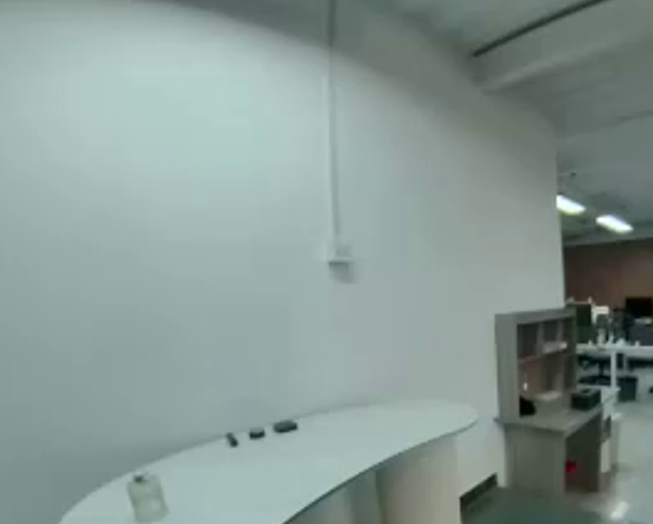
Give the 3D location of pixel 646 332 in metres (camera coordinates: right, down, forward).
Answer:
(3.937, 0.714, 3.477)

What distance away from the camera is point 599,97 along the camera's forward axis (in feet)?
7.226

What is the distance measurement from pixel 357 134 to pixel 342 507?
4.735 ft

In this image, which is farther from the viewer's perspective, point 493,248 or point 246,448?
point 493,248

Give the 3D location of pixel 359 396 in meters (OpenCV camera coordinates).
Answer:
(0.112, 0.514, 1.384)

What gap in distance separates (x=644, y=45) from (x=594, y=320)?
3.264 m

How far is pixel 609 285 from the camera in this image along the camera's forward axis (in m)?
4.441

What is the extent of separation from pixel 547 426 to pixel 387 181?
1.465m

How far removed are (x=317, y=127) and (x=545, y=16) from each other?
136.7 cm

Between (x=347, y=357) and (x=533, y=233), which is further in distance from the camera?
(x=533, y=233)

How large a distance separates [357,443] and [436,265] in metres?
0.997

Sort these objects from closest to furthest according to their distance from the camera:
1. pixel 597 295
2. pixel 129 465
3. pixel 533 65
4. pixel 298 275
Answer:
pixel 129 465, pixel 298 275, pixel 533 65, pixel 597 295

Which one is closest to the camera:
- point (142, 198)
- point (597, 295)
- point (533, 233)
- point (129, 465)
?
point (129, 465)

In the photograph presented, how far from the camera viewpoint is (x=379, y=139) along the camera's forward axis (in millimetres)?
1606

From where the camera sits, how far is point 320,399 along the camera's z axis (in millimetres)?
1300

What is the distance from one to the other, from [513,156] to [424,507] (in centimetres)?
209.1

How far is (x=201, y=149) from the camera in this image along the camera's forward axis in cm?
123.0

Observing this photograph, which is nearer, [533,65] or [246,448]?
[246,448]

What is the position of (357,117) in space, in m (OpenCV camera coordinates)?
(0.105, -0.592, 1.559)

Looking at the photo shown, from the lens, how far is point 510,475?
68.28 inches

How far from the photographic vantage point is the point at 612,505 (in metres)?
1.400

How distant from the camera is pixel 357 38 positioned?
1.611 meters

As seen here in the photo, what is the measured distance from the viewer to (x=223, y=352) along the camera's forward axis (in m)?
1.172
